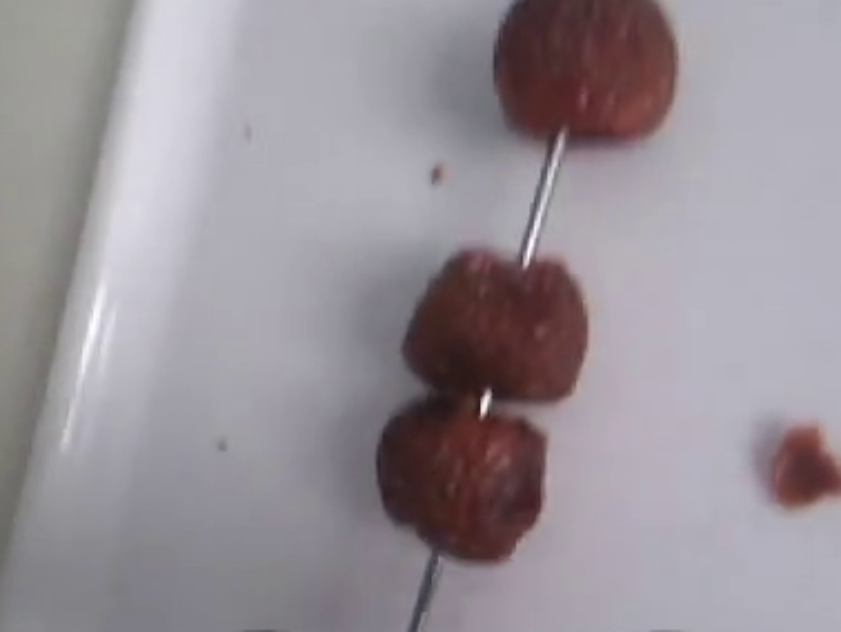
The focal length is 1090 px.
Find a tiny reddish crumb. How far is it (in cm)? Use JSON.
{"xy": [806, 472], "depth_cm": 15.6}
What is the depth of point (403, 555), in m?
0.183
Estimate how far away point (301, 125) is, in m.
0.202
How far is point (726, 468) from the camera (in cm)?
16.1
